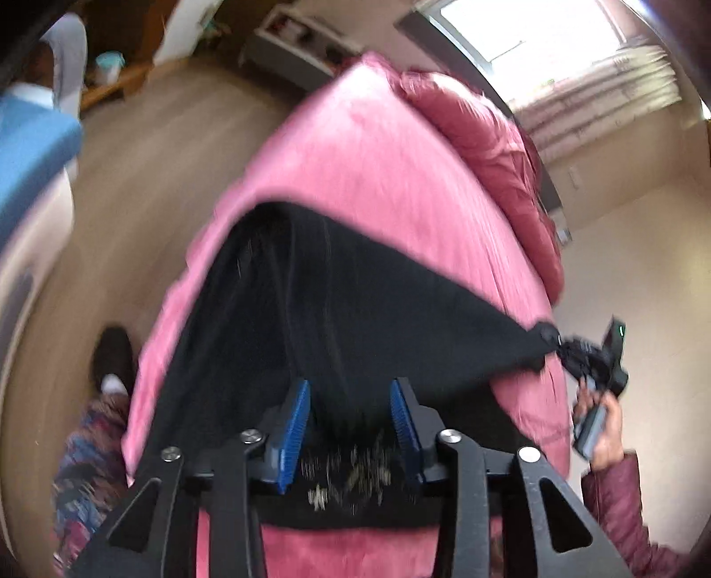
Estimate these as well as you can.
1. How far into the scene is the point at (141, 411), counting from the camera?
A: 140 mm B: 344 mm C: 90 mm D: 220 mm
A
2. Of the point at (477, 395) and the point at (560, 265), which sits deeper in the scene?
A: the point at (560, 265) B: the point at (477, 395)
A
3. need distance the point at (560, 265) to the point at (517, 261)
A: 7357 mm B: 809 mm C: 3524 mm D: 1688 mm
B
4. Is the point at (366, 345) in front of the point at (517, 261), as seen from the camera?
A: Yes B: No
A
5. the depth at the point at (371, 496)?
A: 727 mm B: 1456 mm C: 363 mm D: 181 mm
D
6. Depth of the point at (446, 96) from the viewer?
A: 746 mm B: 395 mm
A
